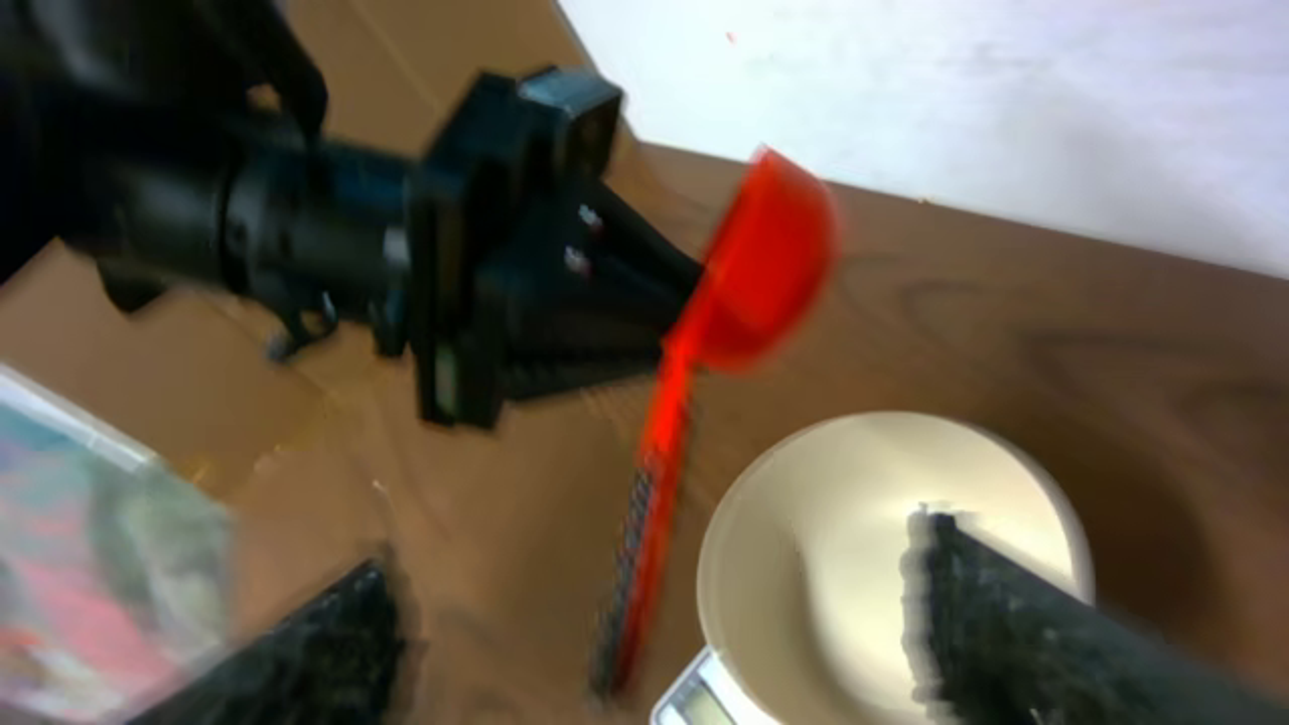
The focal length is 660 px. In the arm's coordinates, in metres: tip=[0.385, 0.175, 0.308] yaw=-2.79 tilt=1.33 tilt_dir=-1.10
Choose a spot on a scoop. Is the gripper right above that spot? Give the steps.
Scoop: pixel (772, 252)
Where the gripper would land: below the picture
Gap right in the picture ≈ 0.031 m
Gap up in the picture ≈ 0.091 m
Picture right, in the arm's axes = (cos(yaw), sin(yaw)) = (cos(-2.79), sin(-2.79)) = (-0.939, -0.344)
Picture up, in the arm's axes = (-sin(yaw), cos(yaw)) = (0.344, -0.939)
Move = gap right × picture right + gap up × picture up = 0.031 × (-0.939, -0.344) + 0.091 × (0.344, -0.939) = (0.002, -0.096) m
New position = tip + move = (0.385, 0.175) + (0.002, -0.096) = (0.387, 0.079) m
Length of the move = √(0.002² + (-0.096)²) = 0.096 m
Lined up (within 0.02 m)? 0.096 ≥ 0.02, so no
